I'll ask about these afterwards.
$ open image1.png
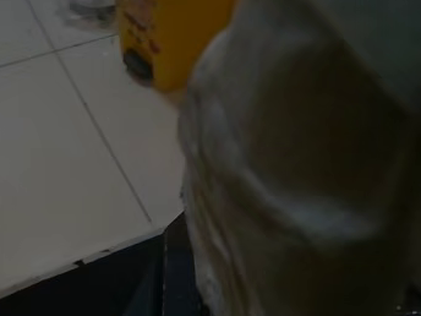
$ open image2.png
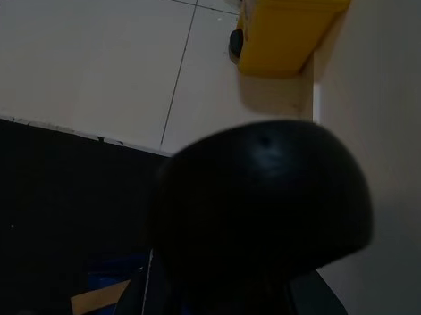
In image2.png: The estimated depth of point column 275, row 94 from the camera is 97 centimetres.
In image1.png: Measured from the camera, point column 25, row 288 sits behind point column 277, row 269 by 69 centimetres.
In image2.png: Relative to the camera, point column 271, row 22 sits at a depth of 82 centimetres.
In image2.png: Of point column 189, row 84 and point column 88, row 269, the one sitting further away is point column 189, row 84.
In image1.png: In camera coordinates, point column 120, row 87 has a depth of 104 centimetres.
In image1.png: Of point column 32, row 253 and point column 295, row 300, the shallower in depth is point column 295, row 300.
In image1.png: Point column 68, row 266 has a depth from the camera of 78 centimetres.
